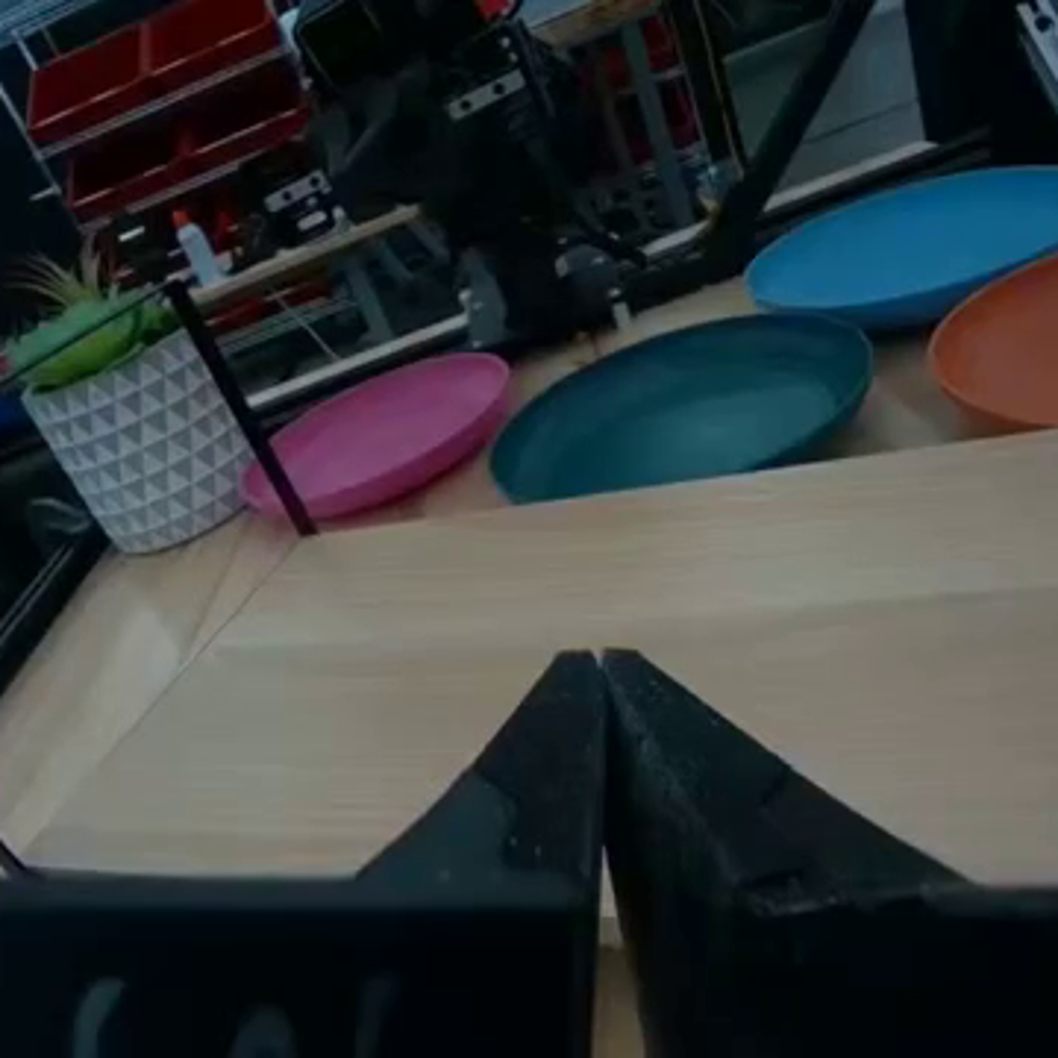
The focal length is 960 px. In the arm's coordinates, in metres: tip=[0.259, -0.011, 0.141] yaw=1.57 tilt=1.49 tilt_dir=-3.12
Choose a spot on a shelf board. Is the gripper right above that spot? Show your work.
Shelf board: pixel (906, 589)
Spot straight below the gripper: below the image
Offset right in the image ≈ 0.073 m
Offset up in the image ≈ 0.160 m
Image right, in the arm's axes = (cos(yaw), sin(yaw)) = (cos(1.57), sin(1.57)) = (0.001, 1.000)
Image up, in the arm's axes = (-sin(yaw), cos(yaw)) = (-1.000, 0.001)
Move = offset right × image right + offset up × image up = 0.073 × (0.001, 1.000) + 0.160 × (-1.000, 0.001) = (-0.160, 0.073) m
Goal = tip + move = (0.259, -0.011) + (-0.160, 0.073) = (0.099, 0.062) m
Length of the move = √((-0.160)² + 0.073²) = 0.176 m
Lined up (within 0.02 m)? 0.176 ≥ 0.02, so no
